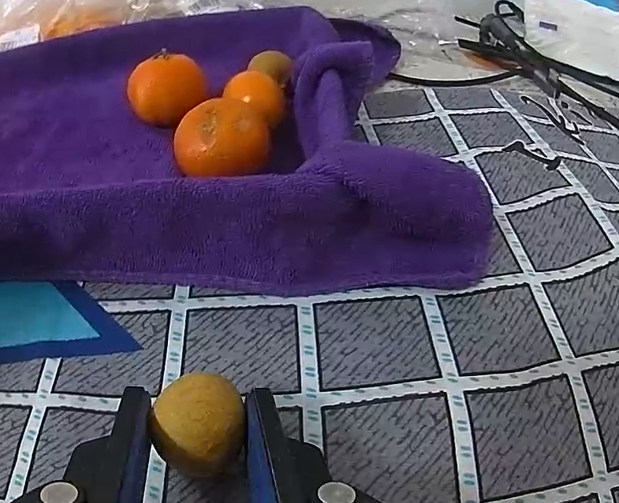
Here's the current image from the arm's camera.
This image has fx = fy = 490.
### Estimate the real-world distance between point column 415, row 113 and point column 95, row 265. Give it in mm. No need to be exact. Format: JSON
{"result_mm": 182}

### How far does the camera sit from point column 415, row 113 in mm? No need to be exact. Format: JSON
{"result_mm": 255}

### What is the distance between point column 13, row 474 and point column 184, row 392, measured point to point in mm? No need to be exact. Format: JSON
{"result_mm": 66}

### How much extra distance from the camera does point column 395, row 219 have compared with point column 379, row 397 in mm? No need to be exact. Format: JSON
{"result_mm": 23}

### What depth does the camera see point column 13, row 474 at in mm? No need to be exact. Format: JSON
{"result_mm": 113}

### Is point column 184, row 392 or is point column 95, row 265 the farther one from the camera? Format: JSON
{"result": "point column 95, row 265"}

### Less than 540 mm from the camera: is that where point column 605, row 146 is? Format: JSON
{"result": true}

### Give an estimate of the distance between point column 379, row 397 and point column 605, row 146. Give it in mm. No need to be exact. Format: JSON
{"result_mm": 218}

